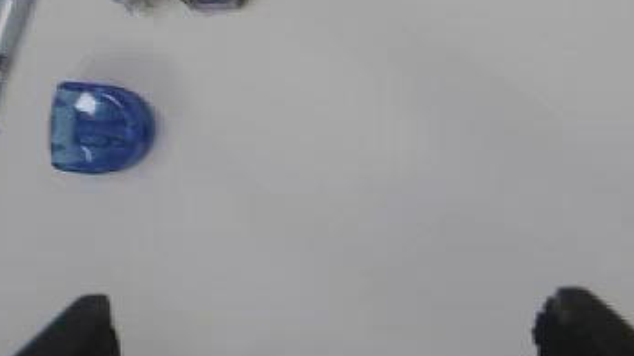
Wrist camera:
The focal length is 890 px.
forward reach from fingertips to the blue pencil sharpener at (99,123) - 23.1cm
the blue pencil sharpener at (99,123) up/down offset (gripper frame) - 7.4cm down
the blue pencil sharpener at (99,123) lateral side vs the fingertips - left
